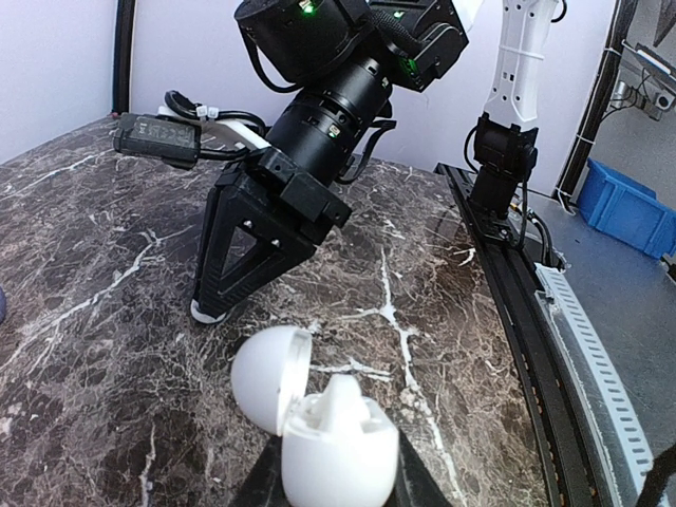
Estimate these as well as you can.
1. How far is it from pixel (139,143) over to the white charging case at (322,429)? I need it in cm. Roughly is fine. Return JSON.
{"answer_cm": 18}
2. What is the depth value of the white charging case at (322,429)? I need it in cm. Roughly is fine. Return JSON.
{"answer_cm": 6}
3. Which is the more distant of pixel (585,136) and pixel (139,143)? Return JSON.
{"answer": "pixel (585,136)"}
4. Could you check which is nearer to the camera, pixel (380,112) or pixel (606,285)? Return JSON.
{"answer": "pixel (380,112)"}
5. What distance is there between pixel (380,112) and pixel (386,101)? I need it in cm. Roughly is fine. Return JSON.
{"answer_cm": 1}
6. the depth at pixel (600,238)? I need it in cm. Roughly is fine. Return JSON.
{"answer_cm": 56}
